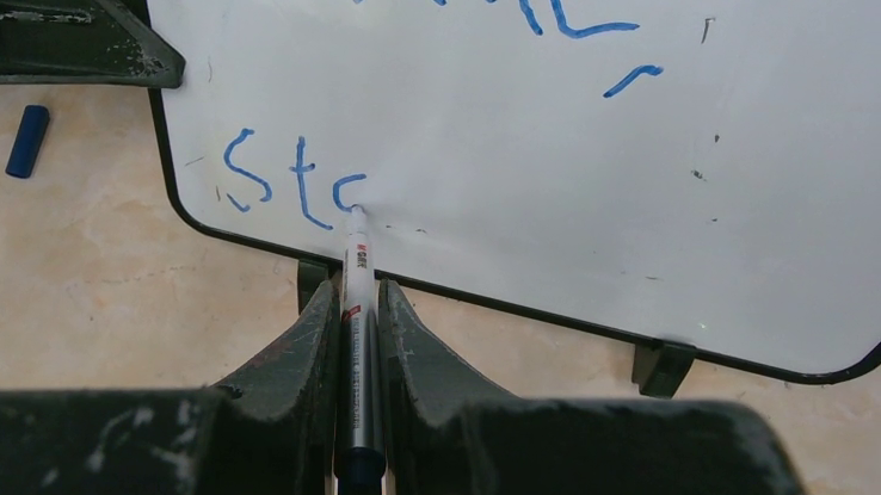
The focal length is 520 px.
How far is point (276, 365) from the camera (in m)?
0.086
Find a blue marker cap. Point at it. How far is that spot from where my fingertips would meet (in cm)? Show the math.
Where the fingertips would meet: pixel (364, 291), depth ≈ 14.9 cm
Blue marker cap: pixel (34, 122), depth ≈ 28.8 cm
Ahead = object depth − fingertip depth = 28.8 − 14.9 = 13.9 cm
Right of the fingertips ≈ -19.0 cm
Down from the fingertips ≈ -7.6 cm
Straight-line distance = √(ahead² + right² + down²) = √(13.9² + (-19.0)² + (-7.6)²) = 24.7 cm
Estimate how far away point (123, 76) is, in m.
0.198
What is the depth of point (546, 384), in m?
0.243
